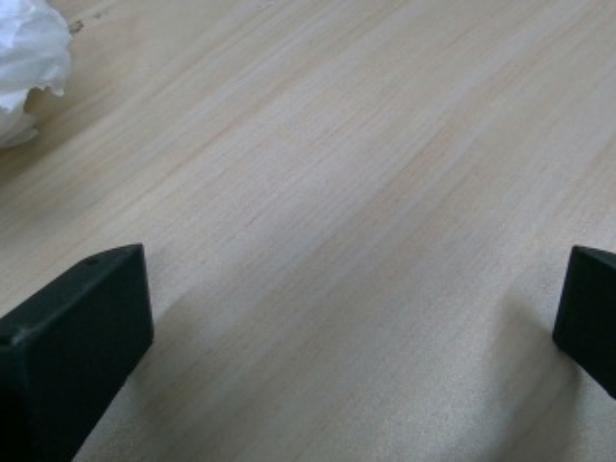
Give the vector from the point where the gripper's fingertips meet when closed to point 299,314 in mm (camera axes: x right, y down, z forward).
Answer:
(-14, 13, -10)

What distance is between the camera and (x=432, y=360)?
9.8 centimetres

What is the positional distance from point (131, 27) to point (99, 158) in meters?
0.056

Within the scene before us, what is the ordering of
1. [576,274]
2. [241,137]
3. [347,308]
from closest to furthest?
1. [576,274]
2. [347,308]
3. [241,137]

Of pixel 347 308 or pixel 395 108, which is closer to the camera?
pixel 347 308

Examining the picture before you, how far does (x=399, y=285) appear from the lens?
10.6 centimetres

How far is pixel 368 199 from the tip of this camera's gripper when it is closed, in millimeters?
18

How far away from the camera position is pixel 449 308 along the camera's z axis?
4.06 inches

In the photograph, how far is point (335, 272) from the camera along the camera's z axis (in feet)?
0.354

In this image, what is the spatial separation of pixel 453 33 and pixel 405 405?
0.406 ft

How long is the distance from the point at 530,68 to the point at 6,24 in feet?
0.487

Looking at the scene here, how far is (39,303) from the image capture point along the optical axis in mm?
62

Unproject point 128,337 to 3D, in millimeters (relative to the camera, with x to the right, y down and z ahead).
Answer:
(-33, 20, 78)

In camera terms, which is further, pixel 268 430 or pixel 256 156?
pixel 256 156

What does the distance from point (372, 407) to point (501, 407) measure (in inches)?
1.15

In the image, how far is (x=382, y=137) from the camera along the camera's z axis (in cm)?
12.6

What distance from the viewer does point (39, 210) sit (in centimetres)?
11.7

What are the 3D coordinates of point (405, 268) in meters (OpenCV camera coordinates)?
(0.025, 0.010, 0.108)

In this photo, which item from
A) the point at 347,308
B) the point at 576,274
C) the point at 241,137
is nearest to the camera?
the point at 576,274

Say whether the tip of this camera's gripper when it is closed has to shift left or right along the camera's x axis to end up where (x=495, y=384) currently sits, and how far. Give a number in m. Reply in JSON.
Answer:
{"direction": "right", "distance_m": 0.032}

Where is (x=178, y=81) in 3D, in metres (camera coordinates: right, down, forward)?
(-0.042, -0.049, 0.137)

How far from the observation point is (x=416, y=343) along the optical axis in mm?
100

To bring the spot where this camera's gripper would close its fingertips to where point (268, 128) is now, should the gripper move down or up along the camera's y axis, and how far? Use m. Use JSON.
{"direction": "up", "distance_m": 0.039}

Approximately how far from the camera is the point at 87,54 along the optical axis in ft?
0.468

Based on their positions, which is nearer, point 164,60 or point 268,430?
point 268,430

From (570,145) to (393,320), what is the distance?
0.079 m
